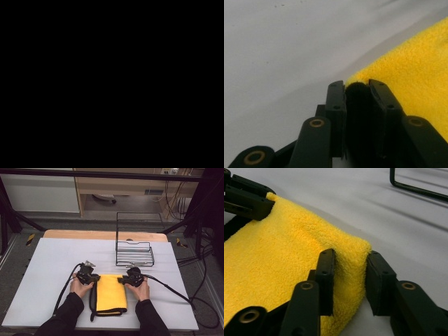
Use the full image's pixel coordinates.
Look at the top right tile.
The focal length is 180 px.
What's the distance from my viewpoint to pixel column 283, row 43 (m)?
Around 0.129 m
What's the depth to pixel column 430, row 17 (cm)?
Around 16.4 cm
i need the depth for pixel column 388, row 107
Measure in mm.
Around 72 mm
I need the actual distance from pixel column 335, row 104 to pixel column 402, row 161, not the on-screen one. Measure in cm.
Around 3.4 cm
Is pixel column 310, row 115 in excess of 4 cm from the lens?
Yes
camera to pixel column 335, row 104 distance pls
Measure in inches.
Around 3.0 in
